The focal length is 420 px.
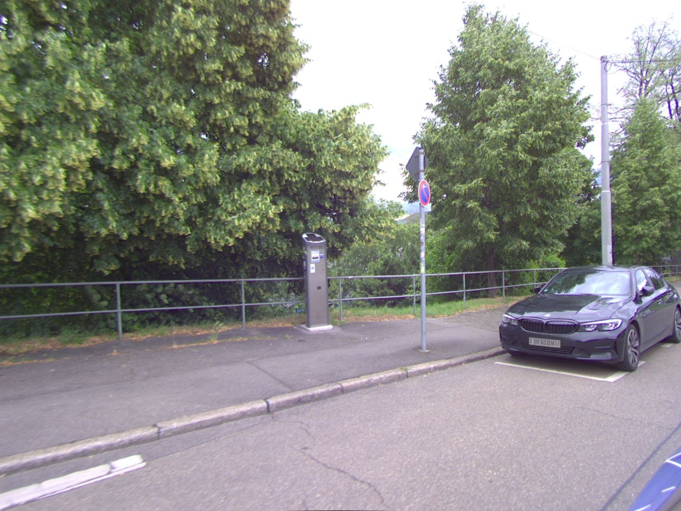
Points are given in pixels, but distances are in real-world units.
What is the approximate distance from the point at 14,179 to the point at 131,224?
175cm

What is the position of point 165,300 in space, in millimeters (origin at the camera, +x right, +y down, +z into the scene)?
(-3338, 832, 8077)

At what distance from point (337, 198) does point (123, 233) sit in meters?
4.30

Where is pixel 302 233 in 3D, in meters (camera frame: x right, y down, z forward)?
(-0.74, -0.42, 8.24)

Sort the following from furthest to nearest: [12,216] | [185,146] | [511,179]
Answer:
[511,179] → [185,146] → [12,216]

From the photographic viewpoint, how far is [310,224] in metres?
8.11

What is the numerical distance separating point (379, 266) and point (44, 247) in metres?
22.1

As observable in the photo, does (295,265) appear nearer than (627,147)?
Yes

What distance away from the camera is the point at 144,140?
621cm

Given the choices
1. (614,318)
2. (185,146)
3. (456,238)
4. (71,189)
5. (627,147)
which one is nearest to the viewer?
(614,318)

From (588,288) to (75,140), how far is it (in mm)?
8982

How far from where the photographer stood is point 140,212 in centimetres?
675

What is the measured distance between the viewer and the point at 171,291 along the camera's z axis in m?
7.81

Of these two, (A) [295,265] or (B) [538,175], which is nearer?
(A) [295,265]

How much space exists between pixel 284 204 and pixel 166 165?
2243mm

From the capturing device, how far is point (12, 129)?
17.4 feet

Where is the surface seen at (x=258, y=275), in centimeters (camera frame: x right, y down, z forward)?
(-166, 39, 860)

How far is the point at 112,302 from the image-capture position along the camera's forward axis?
8.08m

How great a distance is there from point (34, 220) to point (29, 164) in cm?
77

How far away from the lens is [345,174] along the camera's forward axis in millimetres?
8127

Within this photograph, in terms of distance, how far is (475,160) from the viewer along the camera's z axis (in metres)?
12.2

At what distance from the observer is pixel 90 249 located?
6417 mm

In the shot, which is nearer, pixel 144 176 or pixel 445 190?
pixel 144 176
